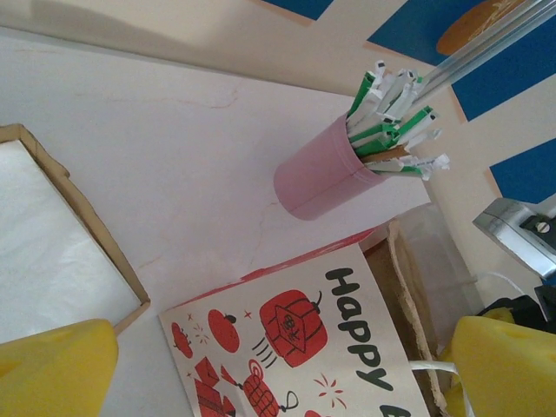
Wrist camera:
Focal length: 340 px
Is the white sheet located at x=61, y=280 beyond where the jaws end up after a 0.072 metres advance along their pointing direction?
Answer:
Yes.
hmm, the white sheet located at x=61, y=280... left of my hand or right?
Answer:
My answer: left.
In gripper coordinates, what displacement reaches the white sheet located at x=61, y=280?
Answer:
Shift 0.201 metres left, 0.121 metres down and 0.179 metres forward.
